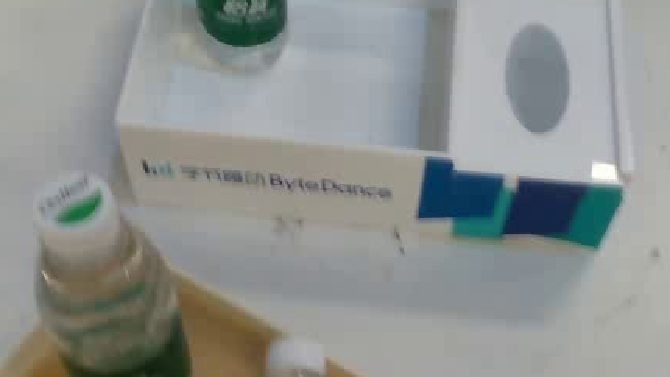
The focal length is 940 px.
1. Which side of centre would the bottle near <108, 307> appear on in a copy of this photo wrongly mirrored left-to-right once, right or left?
right
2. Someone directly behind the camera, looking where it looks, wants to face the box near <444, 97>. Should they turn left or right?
right
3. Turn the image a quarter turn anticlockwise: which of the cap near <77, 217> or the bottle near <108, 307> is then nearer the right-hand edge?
the bottle
